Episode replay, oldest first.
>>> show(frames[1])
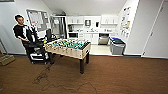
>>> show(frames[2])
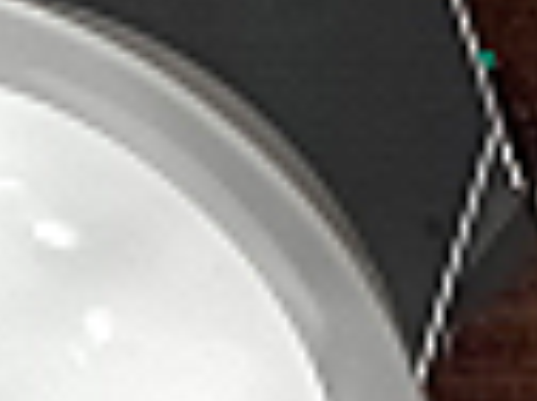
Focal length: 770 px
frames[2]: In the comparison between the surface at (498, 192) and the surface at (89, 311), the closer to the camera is the surface at (89, 311).
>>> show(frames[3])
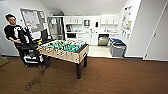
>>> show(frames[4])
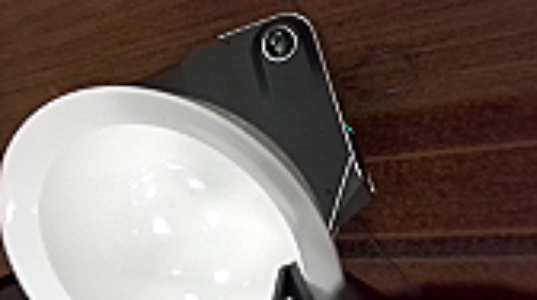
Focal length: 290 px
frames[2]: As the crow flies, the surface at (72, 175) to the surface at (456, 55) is 308 millimeters.
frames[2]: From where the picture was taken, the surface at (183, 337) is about 159 millimeters away.
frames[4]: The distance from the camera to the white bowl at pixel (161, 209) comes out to 157 millimeters.
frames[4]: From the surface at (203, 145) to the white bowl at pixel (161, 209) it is 45 millimeters.
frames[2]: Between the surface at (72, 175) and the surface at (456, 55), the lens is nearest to the surface at (72, 175).
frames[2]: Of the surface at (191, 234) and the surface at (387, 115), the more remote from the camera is the surface at (387, 115).
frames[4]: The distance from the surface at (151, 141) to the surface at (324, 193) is 316 millimeters.
